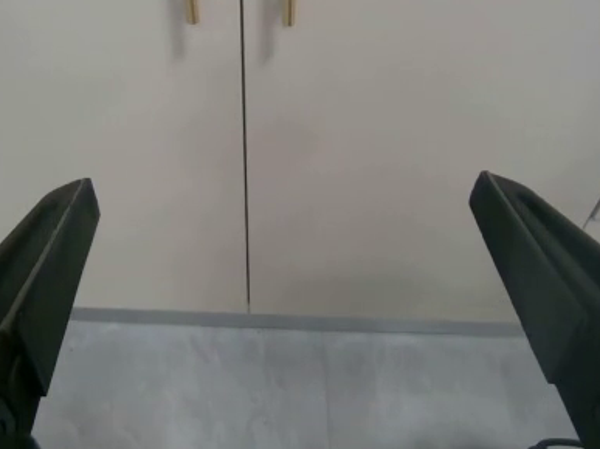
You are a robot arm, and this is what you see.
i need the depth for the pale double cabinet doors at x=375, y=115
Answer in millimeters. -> 482
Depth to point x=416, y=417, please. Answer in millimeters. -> 714
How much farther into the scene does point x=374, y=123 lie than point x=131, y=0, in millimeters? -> 101
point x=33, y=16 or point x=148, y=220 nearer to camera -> point x=33, y=16
